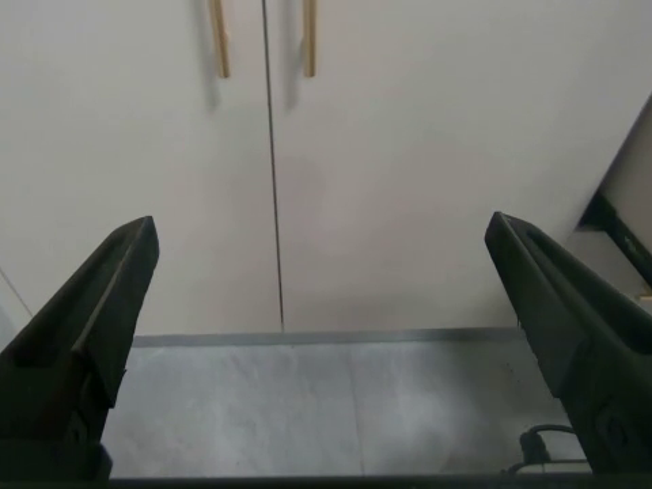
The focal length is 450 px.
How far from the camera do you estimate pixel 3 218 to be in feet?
1.650

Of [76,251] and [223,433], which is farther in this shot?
[223,433]

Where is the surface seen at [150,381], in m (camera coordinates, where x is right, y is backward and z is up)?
(-0.303, -0.733, -0.234)

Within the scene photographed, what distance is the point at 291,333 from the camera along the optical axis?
0.784 metres

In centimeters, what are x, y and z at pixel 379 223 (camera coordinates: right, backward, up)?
(6.6, -56.4, 2.7)

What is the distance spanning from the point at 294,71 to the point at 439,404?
1.919 ft

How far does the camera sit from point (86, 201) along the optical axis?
498mm

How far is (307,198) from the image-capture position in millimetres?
526

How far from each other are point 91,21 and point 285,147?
21.1 cm

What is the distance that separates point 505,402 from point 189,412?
1.727 feet

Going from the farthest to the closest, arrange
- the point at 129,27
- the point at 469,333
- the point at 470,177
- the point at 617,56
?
the point at 469,333 > the point at 470,177 > the point at 617,56 > the point at 129,27

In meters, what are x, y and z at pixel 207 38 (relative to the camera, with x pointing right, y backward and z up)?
(-0.106, -0.386, 0.183)

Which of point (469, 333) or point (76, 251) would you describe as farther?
point (469, 333)

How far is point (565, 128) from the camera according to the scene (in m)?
0.491

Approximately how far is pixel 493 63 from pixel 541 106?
0.079 m

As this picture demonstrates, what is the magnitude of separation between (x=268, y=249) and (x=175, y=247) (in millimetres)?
120

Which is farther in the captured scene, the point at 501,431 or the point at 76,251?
the point at 501,431

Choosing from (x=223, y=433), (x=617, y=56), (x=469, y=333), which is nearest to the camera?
(x=617, y=56)

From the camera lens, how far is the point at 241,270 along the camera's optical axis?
599mm

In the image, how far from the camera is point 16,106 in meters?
0.413

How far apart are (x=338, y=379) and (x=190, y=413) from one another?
0.832 feet

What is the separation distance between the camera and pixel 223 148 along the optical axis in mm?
467

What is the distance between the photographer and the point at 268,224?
0.548 metres
